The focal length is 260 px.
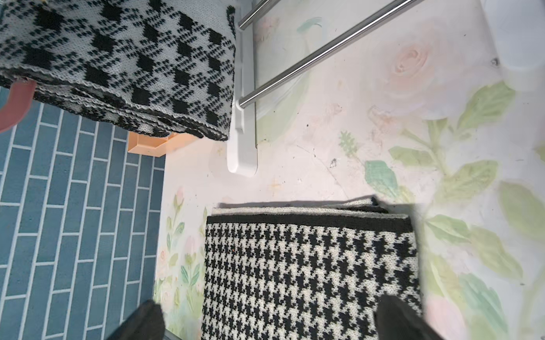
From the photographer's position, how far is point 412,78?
29.8cm

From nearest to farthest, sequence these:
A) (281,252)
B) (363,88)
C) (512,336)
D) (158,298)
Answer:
(512,336) → (363,88) → (281,252) → (158,298)

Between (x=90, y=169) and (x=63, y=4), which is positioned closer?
(x=63, y=4)

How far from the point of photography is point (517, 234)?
0.744 feet

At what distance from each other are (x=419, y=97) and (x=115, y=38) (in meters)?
0.331

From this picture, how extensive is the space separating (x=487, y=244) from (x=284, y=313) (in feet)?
0.791

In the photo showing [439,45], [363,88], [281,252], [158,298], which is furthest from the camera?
[158,298]

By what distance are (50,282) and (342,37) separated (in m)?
0.797

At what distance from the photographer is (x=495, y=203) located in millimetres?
238

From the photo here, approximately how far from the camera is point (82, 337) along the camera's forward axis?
652 millimetres

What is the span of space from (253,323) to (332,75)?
357 mm

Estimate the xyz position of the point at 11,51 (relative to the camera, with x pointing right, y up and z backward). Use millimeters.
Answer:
(-233, 99, -221)

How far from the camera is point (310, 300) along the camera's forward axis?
33.4cm

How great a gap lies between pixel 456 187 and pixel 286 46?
0.324 m

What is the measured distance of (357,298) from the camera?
29.3 cm

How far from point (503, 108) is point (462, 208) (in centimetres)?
9.1

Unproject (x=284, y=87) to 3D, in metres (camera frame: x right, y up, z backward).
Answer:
(0.020, 0.131, -0.443)

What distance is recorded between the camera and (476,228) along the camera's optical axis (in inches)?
9.65

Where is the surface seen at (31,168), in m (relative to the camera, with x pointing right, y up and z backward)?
(-0.576, 0.003, -0.606)

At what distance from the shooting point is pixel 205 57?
1.055ft

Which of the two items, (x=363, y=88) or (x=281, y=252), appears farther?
(x=281, y=252)

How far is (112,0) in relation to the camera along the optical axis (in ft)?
0.862

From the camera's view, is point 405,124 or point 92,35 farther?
point 405,124
